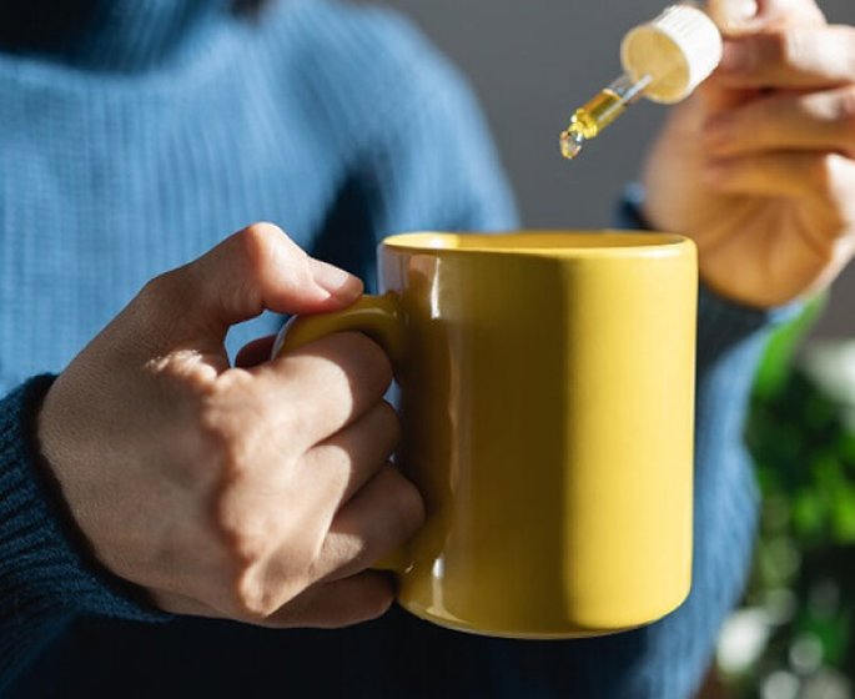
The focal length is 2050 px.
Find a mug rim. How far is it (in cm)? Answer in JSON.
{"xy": [542, 244], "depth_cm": 58.9}
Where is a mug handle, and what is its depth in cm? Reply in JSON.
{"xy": [371, 325], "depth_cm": 50.7}
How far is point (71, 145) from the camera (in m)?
0.690
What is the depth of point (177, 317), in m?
0.485
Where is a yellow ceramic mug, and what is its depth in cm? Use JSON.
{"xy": [541, 422], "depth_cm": 49.9}
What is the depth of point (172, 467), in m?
0.466
